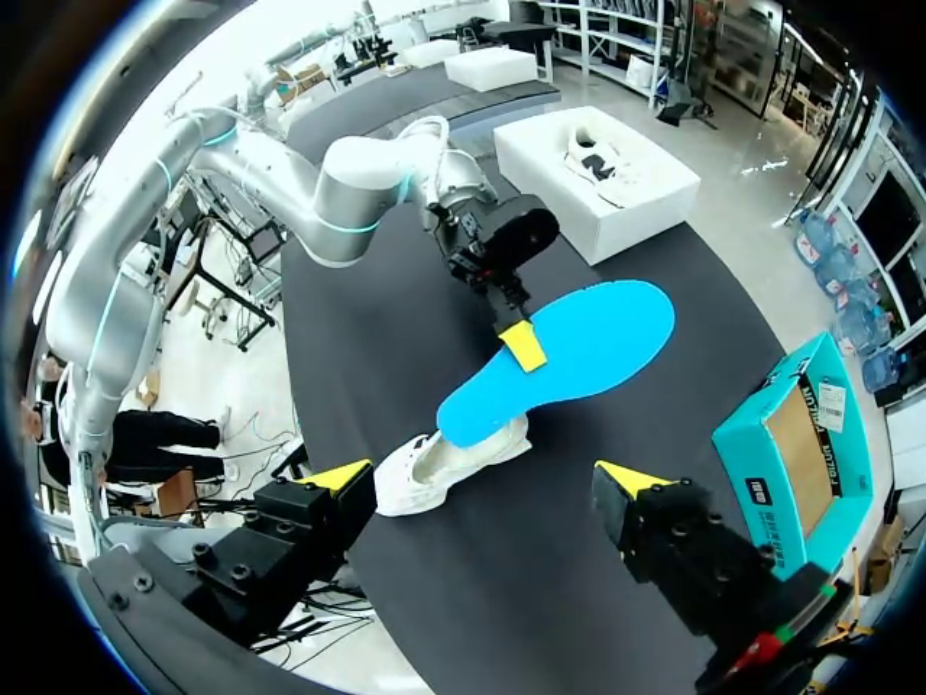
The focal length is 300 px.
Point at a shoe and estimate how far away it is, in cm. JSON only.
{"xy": [415, 477], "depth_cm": 33.1}
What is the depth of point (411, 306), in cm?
59.1
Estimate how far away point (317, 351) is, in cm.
59.8
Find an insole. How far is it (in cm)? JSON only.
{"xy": [602, 332], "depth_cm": 23.3}
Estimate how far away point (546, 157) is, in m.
0.67
